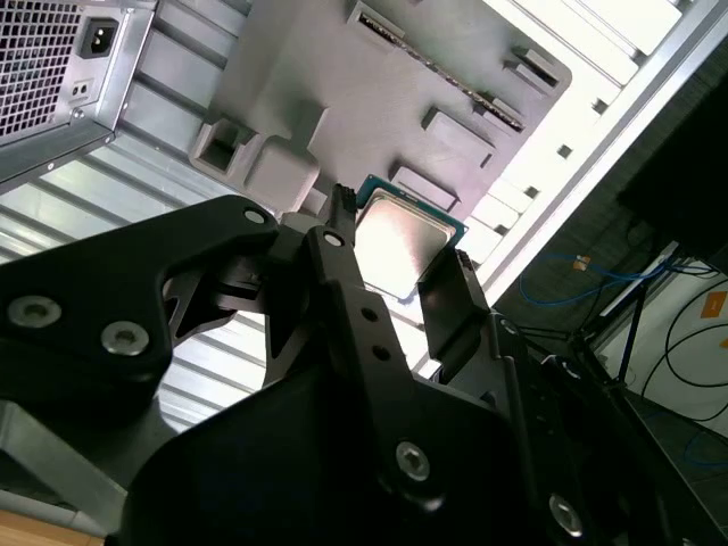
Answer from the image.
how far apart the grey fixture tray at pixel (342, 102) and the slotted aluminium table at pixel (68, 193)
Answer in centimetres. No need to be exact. 24 cm
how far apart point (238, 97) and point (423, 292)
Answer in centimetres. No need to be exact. 24 cm
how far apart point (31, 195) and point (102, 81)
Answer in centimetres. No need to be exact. 13 cm
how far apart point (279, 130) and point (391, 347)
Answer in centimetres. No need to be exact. 29 cm
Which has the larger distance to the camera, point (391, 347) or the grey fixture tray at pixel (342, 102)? the grey fixture tray at pixel (342, 102)
